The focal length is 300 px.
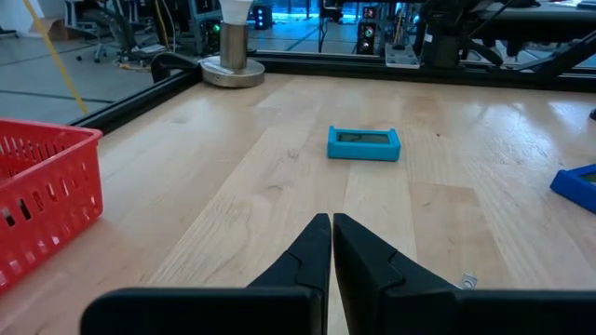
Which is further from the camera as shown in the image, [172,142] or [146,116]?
[146,116]

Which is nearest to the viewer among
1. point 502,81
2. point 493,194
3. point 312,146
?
point 493,194

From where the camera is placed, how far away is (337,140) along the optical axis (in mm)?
266

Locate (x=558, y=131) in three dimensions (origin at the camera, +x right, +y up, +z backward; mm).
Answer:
(266, 40, -307)

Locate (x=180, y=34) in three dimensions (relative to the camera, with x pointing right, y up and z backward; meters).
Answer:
(-1.456, 1.645, -3.629)

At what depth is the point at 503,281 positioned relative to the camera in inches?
6.11

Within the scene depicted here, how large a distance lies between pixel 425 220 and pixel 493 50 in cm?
39.6

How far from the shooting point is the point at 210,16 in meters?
3.560

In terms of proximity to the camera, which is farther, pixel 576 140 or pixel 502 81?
pixel 502 81

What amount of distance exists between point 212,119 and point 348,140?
16.1 centimetres

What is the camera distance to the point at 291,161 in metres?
0.260

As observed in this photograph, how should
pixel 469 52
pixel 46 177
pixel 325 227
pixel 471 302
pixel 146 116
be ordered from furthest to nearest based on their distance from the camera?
pixel 469 52
pixel 146 116
pixel 46 177
pixel 325 227
pixel 471 302

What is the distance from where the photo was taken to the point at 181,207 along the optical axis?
0.207 m

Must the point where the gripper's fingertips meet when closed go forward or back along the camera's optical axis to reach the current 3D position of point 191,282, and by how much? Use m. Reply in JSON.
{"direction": "forward", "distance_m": 0.046}

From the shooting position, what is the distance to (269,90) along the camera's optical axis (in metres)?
0.420

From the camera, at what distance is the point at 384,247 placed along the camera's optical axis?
0.253 feet

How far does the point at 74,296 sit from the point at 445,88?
1.497 feet

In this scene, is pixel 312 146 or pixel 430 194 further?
pixel 312 146

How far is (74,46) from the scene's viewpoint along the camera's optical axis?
13.104ft

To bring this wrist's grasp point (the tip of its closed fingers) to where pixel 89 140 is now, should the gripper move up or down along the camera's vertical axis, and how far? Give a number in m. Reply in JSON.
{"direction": "up", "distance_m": 0.036}

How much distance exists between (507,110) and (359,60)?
232 millimetres

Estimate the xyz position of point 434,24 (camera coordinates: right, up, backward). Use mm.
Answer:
(197, 214, -439)

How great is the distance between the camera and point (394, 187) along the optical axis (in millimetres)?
227

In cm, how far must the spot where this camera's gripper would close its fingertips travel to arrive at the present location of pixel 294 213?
9.4

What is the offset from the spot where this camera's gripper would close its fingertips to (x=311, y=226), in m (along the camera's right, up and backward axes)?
(-0.007, 0.002, 0.017)

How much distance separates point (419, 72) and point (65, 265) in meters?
0.463

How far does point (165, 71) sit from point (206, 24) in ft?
11.903
